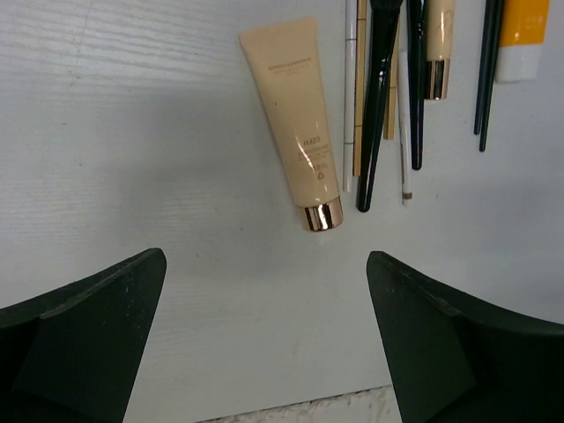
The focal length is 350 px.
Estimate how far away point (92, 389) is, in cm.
9.4
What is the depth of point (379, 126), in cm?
26.3
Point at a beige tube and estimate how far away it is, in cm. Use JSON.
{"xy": [280, 52], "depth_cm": 22.7}
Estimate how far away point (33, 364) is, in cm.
7.1
